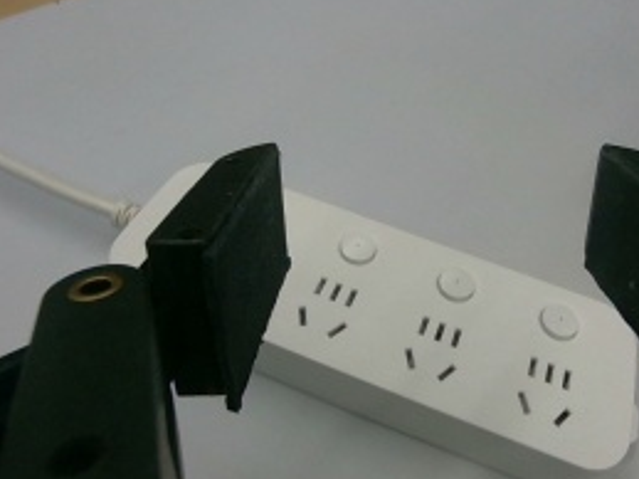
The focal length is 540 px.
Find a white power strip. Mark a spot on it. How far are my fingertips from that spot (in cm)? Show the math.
Where the fingertips would meet: at (423, 184), depth ≈ 10.8 cm
White power strip: at (452, 349), depth ≈ 19.5 cm
Ahead = object depth - fingertip depth = 19.5 - 10.8 = 8.7 cm
Right of the fingertips ≈ 1.5 cm
Down from the fingertips ≈ 5.6 cm
Total distance = sqrt(ahead^2 + right^2 + down^2) = sqrt(8.7^2 + 1.5^2 + 5.6^2) = 10.5 cm
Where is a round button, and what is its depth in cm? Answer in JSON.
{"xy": [558, 314], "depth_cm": 20.8}
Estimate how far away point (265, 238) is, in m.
0.095
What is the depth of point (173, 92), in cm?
31.3
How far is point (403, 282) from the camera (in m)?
0.211
